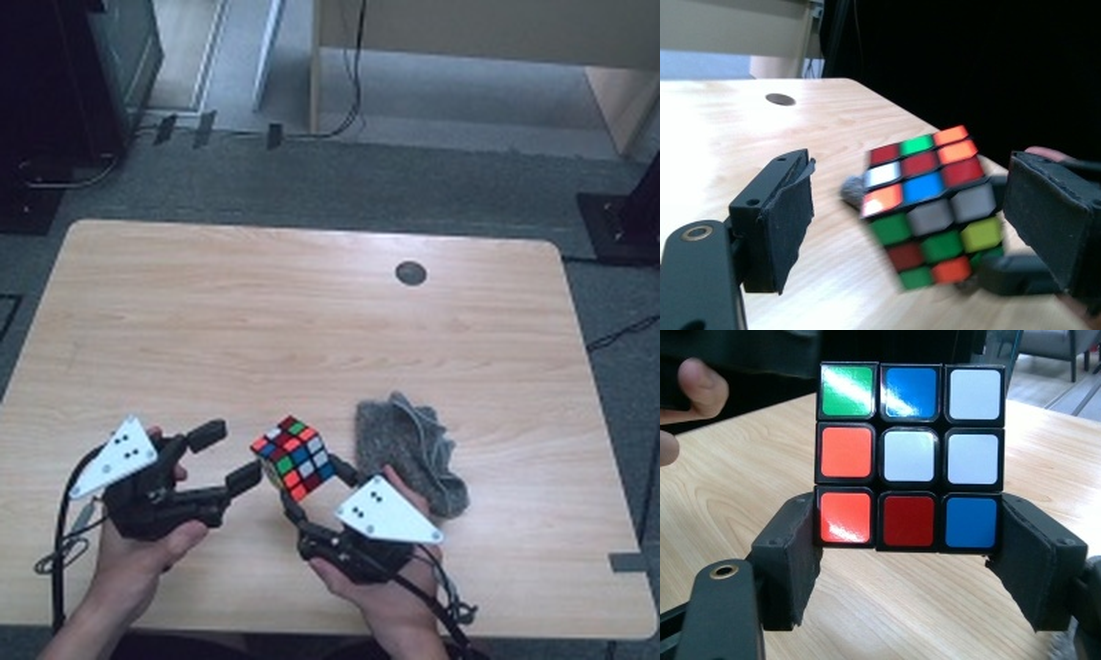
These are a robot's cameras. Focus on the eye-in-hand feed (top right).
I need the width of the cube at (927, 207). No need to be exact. 6 cm.
